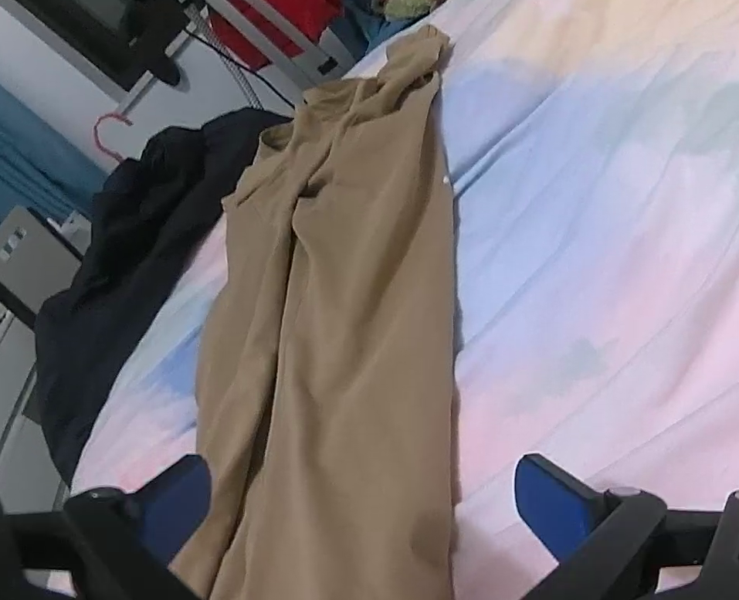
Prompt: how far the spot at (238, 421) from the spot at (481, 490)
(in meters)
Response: They're about 0.187 meters apart.

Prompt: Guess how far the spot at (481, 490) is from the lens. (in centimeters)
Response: Depth: 23.4 centimeters.

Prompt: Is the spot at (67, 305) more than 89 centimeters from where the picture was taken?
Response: No.

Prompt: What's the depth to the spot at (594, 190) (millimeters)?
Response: Approximately 302 millimeters.

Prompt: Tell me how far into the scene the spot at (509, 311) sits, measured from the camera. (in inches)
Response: Roughly 11.5 inches.

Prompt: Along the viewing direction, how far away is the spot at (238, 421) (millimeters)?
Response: It's 365 millimeters away.

